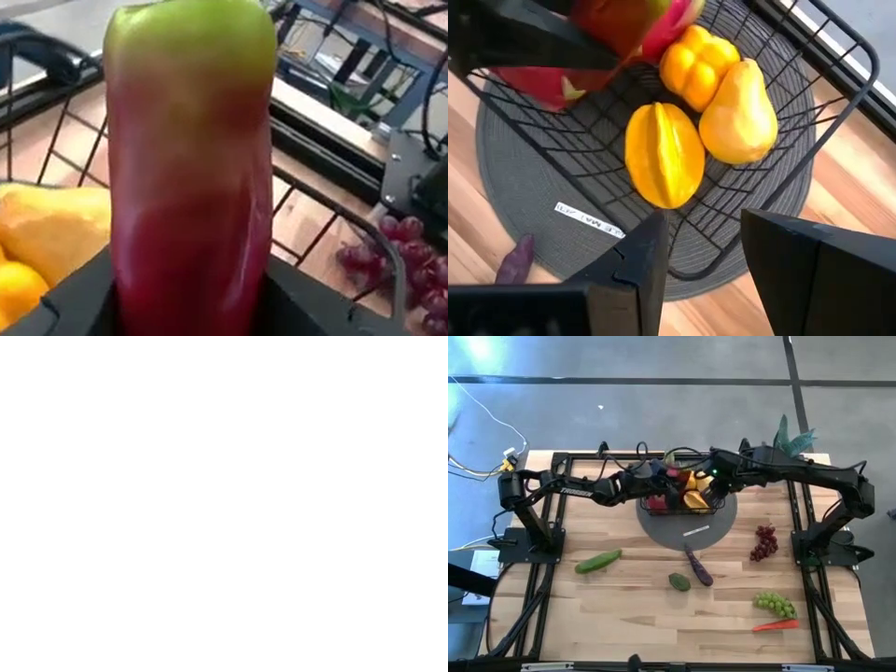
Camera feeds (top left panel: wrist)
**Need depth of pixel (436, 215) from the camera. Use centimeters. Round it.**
Approximately 50 centimeters

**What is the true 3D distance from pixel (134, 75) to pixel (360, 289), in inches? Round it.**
Approximately 15 inches

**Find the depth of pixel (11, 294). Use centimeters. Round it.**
Approximately 18 centimeters

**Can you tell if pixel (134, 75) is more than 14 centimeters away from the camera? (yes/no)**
No

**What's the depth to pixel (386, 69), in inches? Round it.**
Approximately 95 inches

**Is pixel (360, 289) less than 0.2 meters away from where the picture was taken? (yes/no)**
No

